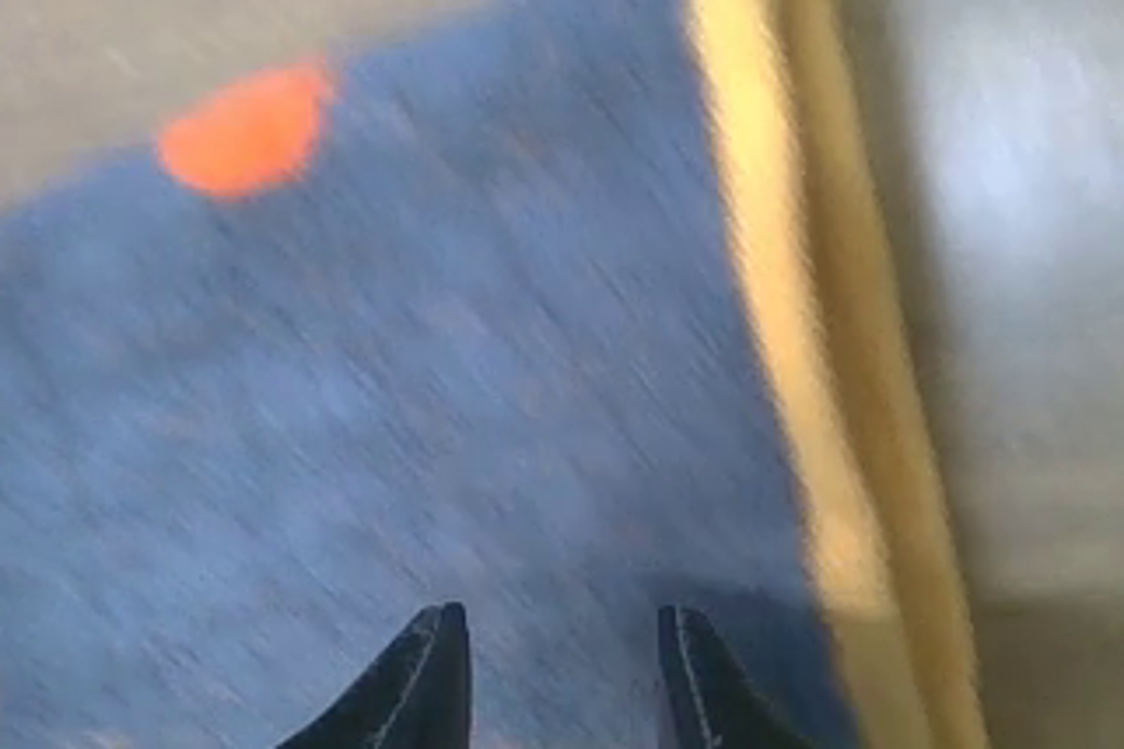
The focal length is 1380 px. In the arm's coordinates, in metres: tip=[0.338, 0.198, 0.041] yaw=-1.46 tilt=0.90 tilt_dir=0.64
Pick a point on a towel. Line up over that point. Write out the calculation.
Towel: pixel (491, 313)
Going straight down, the gripper lands at: (652, 607)
Offset right in the image ≈ -0.021 m
Offset up in the image ≈ 0.036 m
Image right, in the arm's axes = (cos(yaw), sin(yaw)) = (cos(-1.46), sin(-1.46)) = (0.111, -0.994)
Image up, in the arm's axes = (-sin(yaw), cos(yaw)) = (0.994, 0.111)
Move = offset right * image right + offset up * image up = -0.021 * (0.111, -0.994) + 0.036 * (0.994, 0.111) = (0.033, 0.025) m
Target = tip + move = (0.338, 0.198) + (0.033, 0.025) = (0.371, 0.223) m
Length of the move = sqrt(0.033^2 + 0.025^2) = 0.041 m
Lined up to begin with (within 0.02 m)? 0.041 >= 0.02, so no
